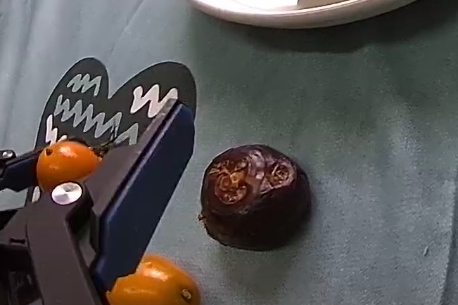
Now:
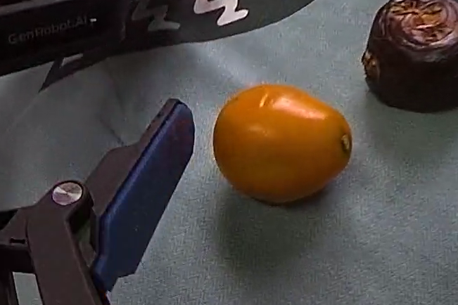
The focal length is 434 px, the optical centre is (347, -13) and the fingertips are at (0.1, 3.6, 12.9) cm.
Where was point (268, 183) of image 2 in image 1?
out of view
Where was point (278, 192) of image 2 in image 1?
out of view
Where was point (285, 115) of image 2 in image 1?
[136, 282]
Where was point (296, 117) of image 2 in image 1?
[143, 283]
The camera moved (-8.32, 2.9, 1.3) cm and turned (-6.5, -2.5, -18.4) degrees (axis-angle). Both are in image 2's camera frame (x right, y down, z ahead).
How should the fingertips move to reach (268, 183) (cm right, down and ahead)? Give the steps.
Same point in image 1: out of view, so can't triangulate
Estimated depth ≈ 11.4 cm
Right of the camera ≈ -2.3 cm
Down from the camera ≈ 5.6 cm
From the fingertips = (right, down, depth) − fingertips = (-2.3, 5.6, 11.4) − (0.1, 3.6, 12.9) = (-2.4, 2.0, -1.5) cm
Is that point where the fingertips would close? maybe
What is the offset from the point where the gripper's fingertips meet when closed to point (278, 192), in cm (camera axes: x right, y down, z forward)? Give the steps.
Same point in image 1: out of view, so can't triangulate
Estimated depth ≈ 11.6 cm
Right of the camera ≈ -2.0 cm
Down from the camera ≈ 6.0 cm
From the fingertips = (right, down, depth) − fingertips = (-2.0, 6.0, 11.6) − (0.1, 3.6, 12.9) = (-2.1, 2.4, -1.3) cm
Is that point where the fingertips would close? no
